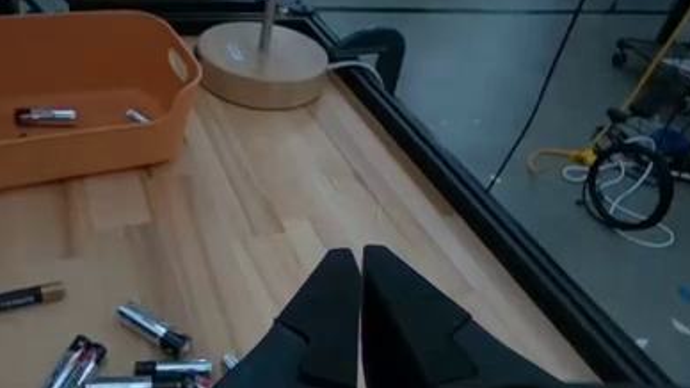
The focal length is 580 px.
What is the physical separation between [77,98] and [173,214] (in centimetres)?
17.3

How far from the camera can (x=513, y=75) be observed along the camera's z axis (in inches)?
112.29

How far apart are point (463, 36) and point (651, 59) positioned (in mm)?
970

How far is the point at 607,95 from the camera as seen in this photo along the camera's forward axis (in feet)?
9.515

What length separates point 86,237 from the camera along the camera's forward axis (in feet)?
1.277

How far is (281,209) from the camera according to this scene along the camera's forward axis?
461 mm

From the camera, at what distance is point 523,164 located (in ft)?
7.349

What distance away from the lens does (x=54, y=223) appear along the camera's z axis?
15.43 inches

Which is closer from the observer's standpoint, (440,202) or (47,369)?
(47,369)

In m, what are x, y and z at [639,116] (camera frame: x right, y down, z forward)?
(1.254, -0.335, 2.589)

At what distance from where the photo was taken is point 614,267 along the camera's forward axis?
186.8 cm

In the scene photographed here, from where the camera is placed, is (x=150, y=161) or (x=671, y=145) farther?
(x=671, y=145)

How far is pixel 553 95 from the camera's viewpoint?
278.0 centimetres

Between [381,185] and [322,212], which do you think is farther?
[381,185]

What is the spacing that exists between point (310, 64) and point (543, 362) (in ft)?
1.160

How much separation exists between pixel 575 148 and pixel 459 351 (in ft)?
8.301

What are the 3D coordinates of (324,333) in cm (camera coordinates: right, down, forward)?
(-0.3, 1.7, 7.2)
